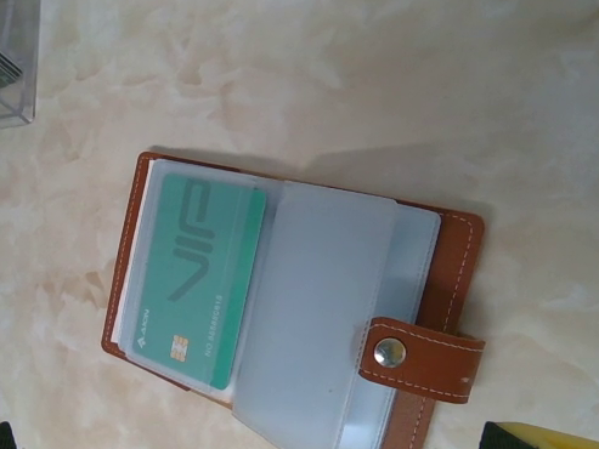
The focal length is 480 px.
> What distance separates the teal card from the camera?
The teal card sits about 20 cm away.
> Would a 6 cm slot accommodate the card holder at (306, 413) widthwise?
no
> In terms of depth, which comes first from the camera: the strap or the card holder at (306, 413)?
That's the strap.
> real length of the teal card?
It measures roughly 9 cm.
